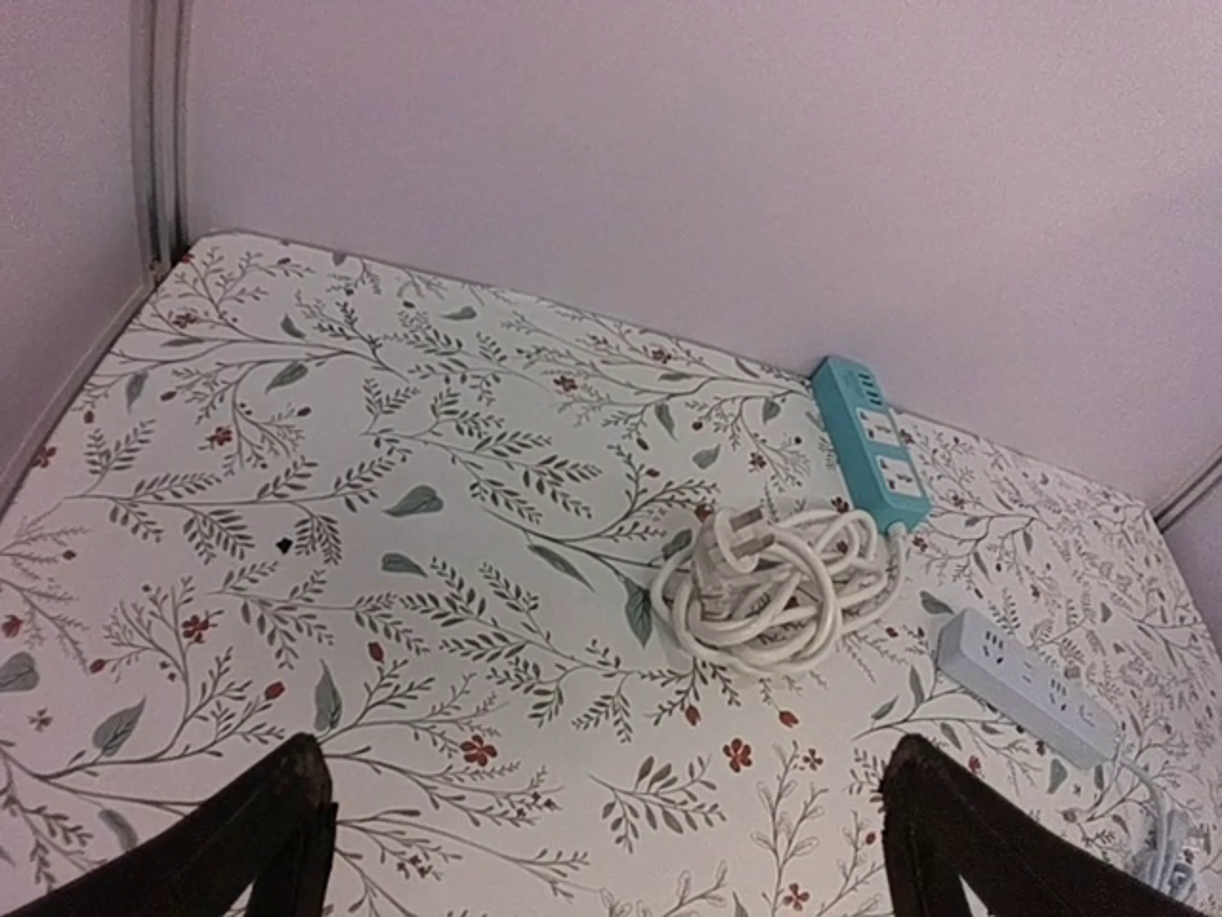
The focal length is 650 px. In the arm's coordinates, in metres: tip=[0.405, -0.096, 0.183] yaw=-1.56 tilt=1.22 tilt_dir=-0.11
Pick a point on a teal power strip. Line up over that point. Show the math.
Teal power strip: at (875, 463)
Going straight down, the gripper lands at: (455, 878)
Offset right in the picture ≈ 0.256 m
Offset up in the picture ≈ 0.275 m
Picture right, in the arm's axes = (cos(yaw), sin(yaw)) = (cos(-1.56), sin(-1.56)) = (0.011, -1.000)
Picture up, in the arm's axes = (-sin(yaw), cos(yaw)) = (1.000, 0.011)
Move = offset right × picture right + offset up × picture up = 0.256 × (0.011, -1.000) + 0.275 × (1.000, 0.011) = (0.278, -0.253) m
Goal = tip + move = (0.405, -0.096) + (0.278, -0.253) = (0.683, -0.349) m
Distance to move = √(0.278² + (-0.253)²) = 0.376 m
Lined up before moving (within 0.02 m)? 0.376 ≥ 0.02, so no
